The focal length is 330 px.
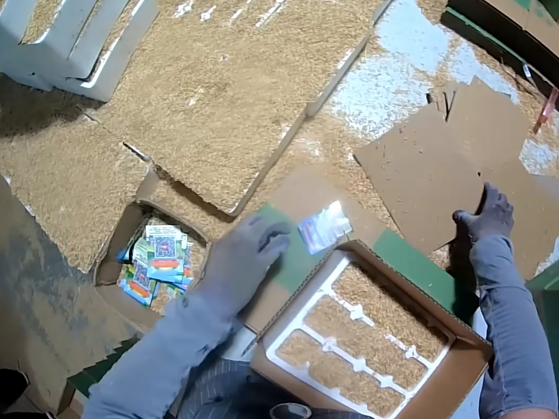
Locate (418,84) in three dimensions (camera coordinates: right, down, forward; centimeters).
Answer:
(29.8, -26.6, 62.3)

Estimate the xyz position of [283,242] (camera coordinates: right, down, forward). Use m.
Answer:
(0.005, 0.043, 0.425)

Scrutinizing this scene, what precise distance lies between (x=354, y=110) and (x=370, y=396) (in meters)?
0.520

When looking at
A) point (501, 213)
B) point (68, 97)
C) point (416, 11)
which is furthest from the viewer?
point (416, 11)

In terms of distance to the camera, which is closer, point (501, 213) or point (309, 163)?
point (501, 213)

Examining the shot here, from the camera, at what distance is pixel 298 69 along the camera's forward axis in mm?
553

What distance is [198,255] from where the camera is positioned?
53.4cm

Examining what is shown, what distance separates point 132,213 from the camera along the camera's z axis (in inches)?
19.40

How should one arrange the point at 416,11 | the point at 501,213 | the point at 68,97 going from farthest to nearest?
1. the point at 416,11
2. the point at 68,97
3. the point at 501,213

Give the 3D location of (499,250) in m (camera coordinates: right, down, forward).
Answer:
(0.334, 0.074, 0.421)

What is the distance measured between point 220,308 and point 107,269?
0.265m

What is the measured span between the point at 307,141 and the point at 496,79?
0.497 m

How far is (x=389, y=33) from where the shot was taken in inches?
25.19

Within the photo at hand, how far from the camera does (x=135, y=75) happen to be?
1.859ft

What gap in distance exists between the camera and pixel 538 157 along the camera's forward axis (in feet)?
1.936

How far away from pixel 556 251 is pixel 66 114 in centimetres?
114.0

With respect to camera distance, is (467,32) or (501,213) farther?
(467,32)

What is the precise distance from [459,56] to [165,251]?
2.475 ft

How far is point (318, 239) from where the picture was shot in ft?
1.768

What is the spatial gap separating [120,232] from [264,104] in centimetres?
32.7

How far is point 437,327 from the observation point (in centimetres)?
43.2

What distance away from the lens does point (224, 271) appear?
0.371 metres
